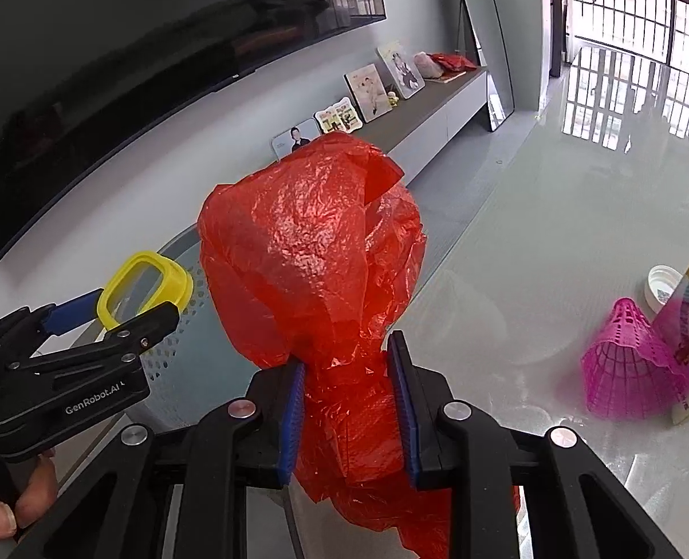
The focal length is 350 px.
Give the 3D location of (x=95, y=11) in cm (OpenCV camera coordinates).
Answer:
(-51.0, -53.1, 41.3)

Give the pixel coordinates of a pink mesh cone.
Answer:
(626, 364)

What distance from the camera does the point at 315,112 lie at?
1.123 m

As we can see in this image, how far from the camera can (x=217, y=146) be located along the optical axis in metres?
0.892

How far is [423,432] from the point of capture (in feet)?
0.238

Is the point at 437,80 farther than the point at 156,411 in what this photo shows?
Yes

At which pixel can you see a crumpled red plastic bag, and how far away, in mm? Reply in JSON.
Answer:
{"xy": [311, 249], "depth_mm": 97}

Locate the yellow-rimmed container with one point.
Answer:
(145, 286)

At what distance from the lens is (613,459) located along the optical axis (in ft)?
0.408

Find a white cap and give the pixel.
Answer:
(663, 285)

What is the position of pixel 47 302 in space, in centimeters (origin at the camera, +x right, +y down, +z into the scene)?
(-73.4, 6.9, 64.1)

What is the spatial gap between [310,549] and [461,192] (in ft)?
4.913

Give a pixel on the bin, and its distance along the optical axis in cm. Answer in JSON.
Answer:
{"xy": [173, 364], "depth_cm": 34.3}

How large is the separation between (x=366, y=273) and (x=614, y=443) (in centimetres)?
16.4

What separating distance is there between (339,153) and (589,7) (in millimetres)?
3967

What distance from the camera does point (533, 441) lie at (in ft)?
0.227

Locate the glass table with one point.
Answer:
(546,215)

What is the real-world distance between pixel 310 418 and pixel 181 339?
12.51 inches

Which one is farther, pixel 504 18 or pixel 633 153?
pixel 504 18

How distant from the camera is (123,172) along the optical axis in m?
0.709

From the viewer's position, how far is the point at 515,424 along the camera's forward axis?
15.5 cm

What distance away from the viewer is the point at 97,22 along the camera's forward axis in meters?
0.429

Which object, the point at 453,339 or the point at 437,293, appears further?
the point at 437,293
